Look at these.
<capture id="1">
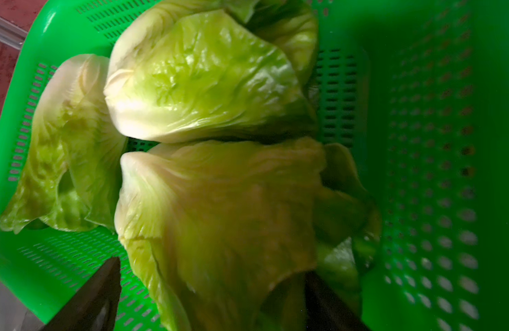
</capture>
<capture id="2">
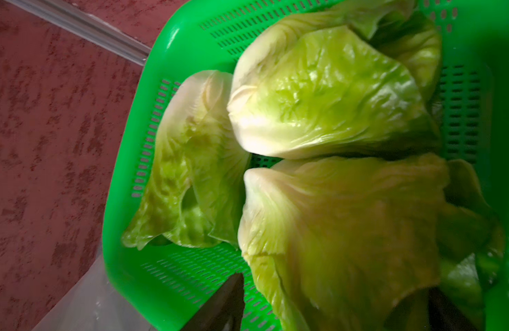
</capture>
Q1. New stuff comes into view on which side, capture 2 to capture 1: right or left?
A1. Right.

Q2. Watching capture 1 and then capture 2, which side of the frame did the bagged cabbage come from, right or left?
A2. Left.

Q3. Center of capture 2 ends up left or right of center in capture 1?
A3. Left.

